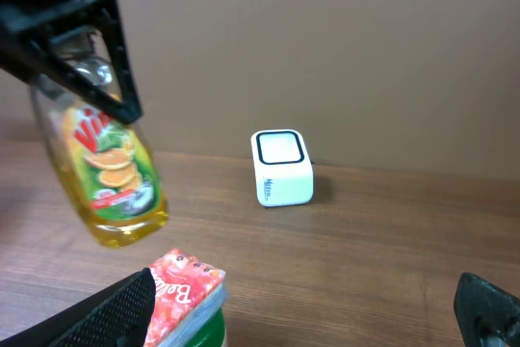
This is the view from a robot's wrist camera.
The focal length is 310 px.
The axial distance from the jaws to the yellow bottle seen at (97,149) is 11.7 cm.
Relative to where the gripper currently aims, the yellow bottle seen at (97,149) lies 13.6 cm to the left and 0.1 cm up.
